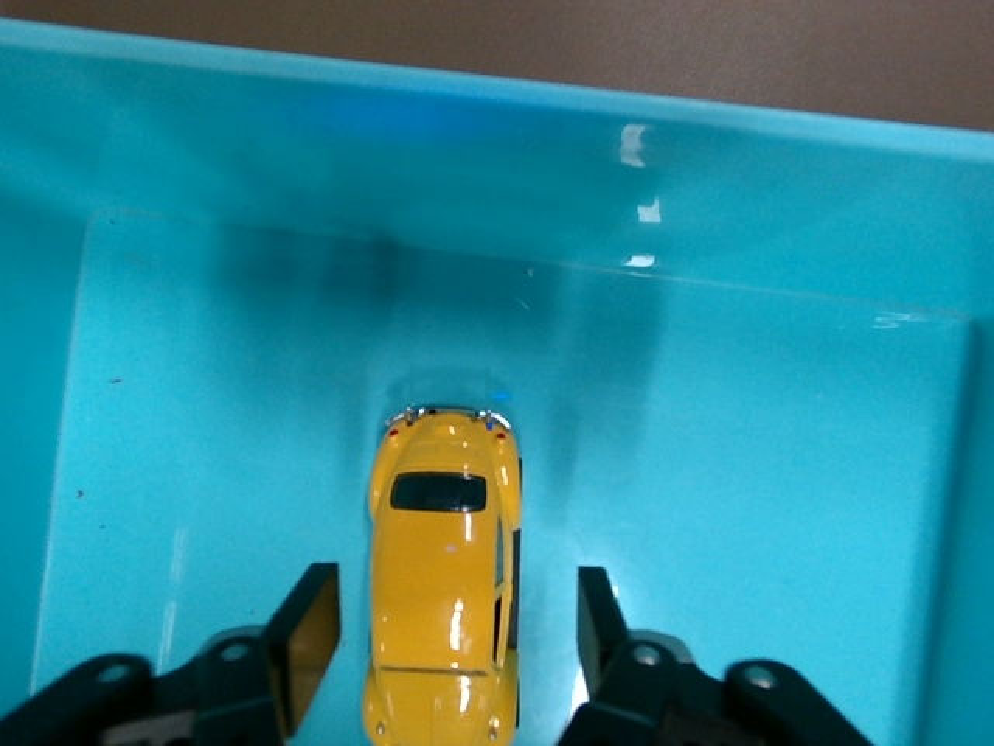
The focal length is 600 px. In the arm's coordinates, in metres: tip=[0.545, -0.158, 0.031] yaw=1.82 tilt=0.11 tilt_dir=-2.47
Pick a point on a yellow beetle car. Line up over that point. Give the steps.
Yellow beetle car: pixel (443, 592)
Going straight down, the gripper lands at: (461, 594)
Error right in the picture ≈ -0.004 m
Error up in the picture ≈ 0.003 m
Picture right, in the arm's axes = (cos(yaw), sin(yaw)) = (cos(1.82), sin(1.82)) = (-0.247, 0.969)
Picture up, in the arm's axes = (-sin(yaw), cos(yaw)) = (-0.969, -0.247)
Move = error right * picture right + error up * picture up = -0.004 * (-0.247, 0.969) + 0.003 * (-0.969, -0.247) = (-0.002, -0.005) m
Target = tip + move = (0.545, -0.158) + (-0.002, -0.005) = (0.543, -0.163) m
Distance to move = sqrt((-0.002)^2 + (-0.005)^2) = 0.005 m
Already lined up (within 0.02 m)? 0.005 < 0.02, so yes
